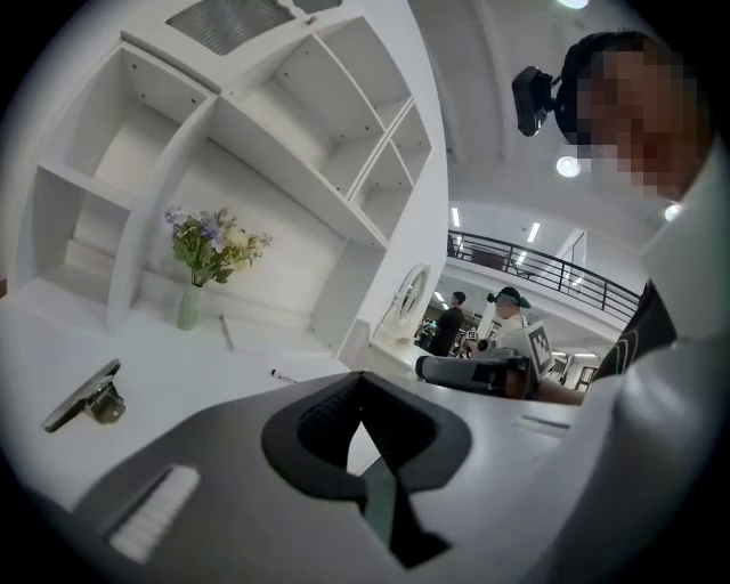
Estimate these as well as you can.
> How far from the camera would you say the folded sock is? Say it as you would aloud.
no folded sock in this image
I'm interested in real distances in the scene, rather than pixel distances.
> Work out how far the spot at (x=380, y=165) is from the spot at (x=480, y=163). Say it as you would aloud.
four thousand eight hundred fifty-two millimetres
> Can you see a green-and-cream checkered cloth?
nope
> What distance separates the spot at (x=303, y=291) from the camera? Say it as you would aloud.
seven hundred forty-four millimetres
